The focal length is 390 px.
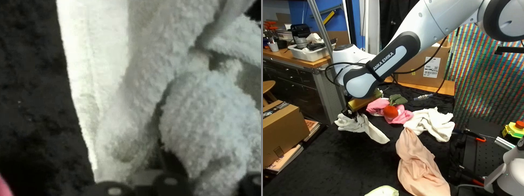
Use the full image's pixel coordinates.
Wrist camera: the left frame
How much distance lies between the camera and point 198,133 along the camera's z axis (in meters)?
0.138

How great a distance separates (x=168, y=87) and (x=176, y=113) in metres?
0.011

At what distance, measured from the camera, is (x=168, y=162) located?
14.3cm

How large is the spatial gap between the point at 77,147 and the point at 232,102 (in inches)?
4.88

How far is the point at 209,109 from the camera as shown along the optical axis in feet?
0.464

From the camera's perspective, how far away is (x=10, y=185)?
10.12 inches

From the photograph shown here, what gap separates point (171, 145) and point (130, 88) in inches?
1.04

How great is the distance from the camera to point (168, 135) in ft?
0.480

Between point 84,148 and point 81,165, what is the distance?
13mm

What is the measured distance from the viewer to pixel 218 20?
14.5cm

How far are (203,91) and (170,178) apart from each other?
1.42 inches

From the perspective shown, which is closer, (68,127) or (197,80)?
(197,80)

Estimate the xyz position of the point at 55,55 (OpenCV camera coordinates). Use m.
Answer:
(-0.043, -0.024, 0.224)

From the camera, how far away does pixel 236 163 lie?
0.135m

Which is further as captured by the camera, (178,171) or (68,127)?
(68,127)

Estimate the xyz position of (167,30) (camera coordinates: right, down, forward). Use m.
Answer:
(0.013, -0.024, 0.144)

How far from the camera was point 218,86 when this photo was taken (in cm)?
14.7

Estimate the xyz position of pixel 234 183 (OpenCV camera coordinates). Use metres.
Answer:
(0.036, 0.029, 0.134)

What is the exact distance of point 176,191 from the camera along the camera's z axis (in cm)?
12.0
